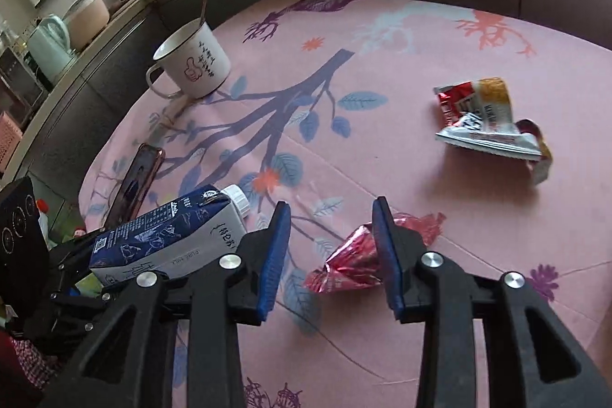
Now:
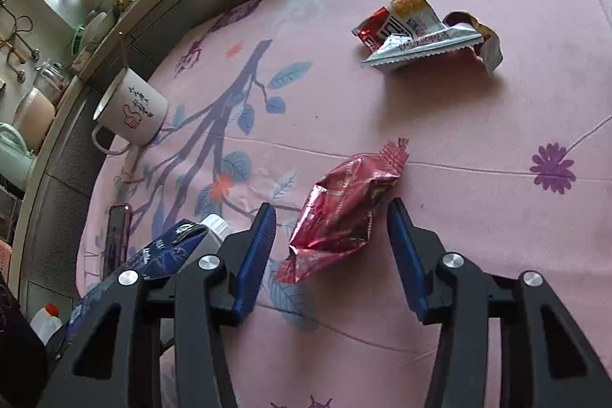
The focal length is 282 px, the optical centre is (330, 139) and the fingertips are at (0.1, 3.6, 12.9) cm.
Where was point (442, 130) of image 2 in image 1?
[476, 220]
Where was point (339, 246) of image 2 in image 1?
[360, 278]
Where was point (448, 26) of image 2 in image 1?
[518, 131]
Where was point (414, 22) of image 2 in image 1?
[491, 110]
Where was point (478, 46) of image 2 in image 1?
[534, 161]
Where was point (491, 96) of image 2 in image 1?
[525, 207]
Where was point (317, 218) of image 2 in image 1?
[353, 251]
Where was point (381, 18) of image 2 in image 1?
[465, 92]
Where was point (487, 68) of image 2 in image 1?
[532, 180]
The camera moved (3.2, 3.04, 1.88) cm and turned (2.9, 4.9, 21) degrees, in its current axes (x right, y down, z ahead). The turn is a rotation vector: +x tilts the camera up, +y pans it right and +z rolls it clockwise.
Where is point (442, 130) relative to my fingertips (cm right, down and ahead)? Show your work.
In image 1: (476, 220)
Lens distortion: large, but it mostly cancels out here
Without the rotation = (476, 220) rotated by (-2.9, -4.9, -21) degrees = (469, 180)
Parallax in y = 180 − 130 = 50 px
Pixels from centre = 180 − 139 = 41 px
Depth = (focal length × move down − pixels from centre × move ahead) / parallax = (282 × 3.04 − 41 × 1.88) / 50 = (857.28 − 77.08) / 50 = 780.2 / 50 = 15.6 cm
Right of the camera ≈ 6.6 cm
Down from the camera ≈ -0.5 cm
From the fingertips = (right, down, depth) − fingertips = (6.6, -0.5, 15.6) − (0.1, 3.6, 12.9) = (6.5, -4.1, 2.7) cm
Between the fingers? no
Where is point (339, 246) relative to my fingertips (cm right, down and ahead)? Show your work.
In image 1: (360, 278)
Lens distortion: too large to triangulate
Depth ≈ 11.5 cm
Right of the camera ≈ 0.4 cm
Down from the camera ≈ 4.6 cm
From the fingertips = (right, down, depth) − fingertips = (0.4, 4.6, 11.5) − (0.1, 3.6, 12.9) = (0.3, 1.0, -1.4) cm
Between the fingers? yes
